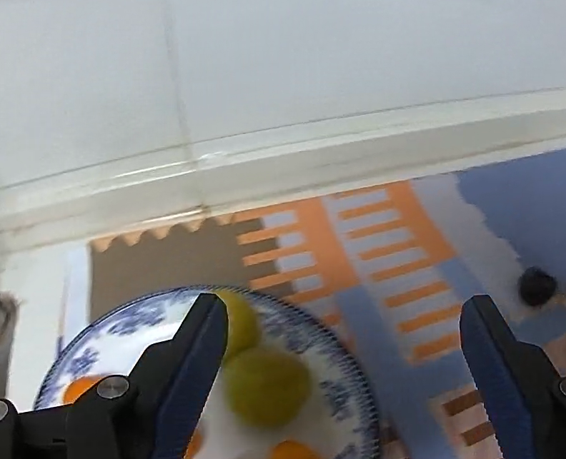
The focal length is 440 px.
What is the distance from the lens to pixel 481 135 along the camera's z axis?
43.4cm

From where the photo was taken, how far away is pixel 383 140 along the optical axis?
1.335ft

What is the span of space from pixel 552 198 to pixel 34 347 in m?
0.488

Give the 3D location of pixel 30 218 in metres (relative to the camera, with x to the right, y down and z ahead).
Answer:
(-0.236, -0.005, 0.361)

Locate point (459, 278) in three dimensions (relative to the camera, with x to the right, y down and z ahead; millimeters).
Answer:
(136, 40, 320)

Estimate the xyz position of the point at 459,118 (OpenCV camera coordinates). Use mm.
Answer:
(181, -114, 417)

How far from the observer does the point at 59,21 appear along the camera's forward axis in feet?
0.901

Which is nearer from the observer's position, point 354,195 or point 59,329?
point 59,329

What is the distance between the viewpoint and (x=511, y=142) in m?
0.450

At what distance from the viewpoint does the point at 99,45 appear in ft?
0.975

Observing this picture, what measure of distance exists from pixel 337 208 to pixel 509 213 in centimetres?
16.2

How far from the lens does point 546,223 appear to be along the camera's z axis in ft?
1.166

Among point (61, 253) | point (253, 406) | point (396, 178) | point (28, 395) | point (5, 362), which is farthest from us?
point (396, 178)

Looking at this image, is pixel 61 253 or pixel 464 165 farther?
pixel 464 165

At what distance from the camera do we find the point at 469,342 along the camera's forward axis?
4.08 inches

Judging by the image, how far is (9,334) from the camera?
31.1cm

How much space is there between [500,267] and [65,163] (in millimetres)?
381

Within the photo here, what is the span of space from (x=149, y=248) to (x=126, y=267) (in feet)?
0.085

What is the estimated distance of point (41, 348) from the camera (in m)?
0.295

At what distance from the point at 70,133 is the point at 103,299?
14.0 centimetres

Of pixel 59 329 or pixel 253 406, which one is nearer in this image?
pixel 253 406

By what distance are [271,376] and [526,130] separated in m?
0.411

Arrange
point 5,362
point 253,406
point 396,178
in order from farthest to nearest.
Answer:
1. point 396,178
2. point 5,362
3. point 253,406
